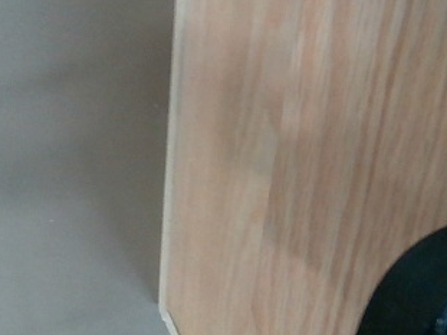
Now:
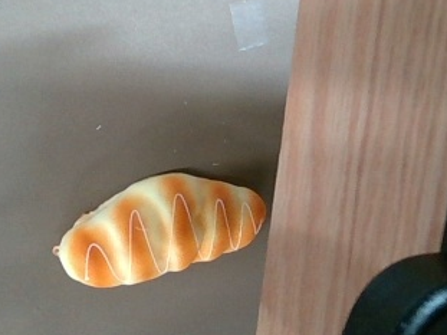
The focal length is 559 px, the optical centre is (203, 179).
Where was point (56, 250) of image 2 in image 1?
out of view
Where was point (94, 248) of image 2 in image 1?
out of view
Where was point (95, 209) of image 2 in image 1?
out of view
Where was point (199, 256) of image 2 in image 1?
out of view
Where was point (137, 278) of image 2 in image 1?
out of view
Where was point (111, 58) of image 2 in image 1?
out of view
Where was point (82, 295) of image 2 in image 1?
out of view
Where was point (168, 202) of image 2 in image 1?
out of view
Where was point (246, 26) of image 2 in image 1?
out of view
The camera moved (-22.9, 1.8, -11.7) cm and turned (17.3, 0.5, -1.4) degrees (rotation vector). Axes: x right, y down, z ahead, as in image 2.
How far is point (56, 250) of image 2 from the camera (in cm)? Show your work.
Match in image 1: out of view, so can't triangulate
Depth: about 35.0 cm
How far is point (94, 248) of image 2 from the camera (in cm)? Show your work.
Match in image 1: out of view, so can't triangulate
Depth: about 32.3 cm
